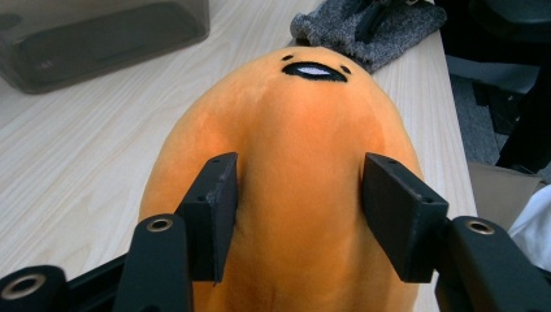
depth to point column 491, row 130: 113 centimeters.
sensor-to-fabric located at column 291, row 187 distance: 9 centimeters.
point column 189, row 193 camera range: 7 centimeters.
